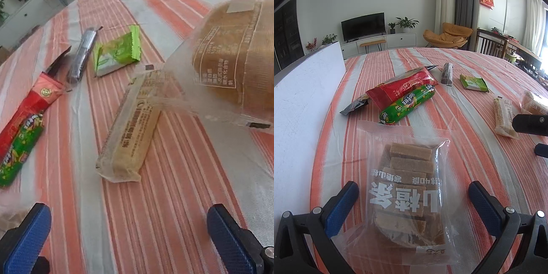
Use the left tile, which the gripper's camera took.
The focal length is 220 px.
Relative to the camera, the bagged bread loaf at 256,55 sits at a depth of 0.084 metres.
Width-wise, the long biscuit pack at 133,131 comes in at 0.031 metres.
Out of the striped cloth at 166,268 and the long biscuit pack at 133,131, the one further from the camera is the long biscuit pack.
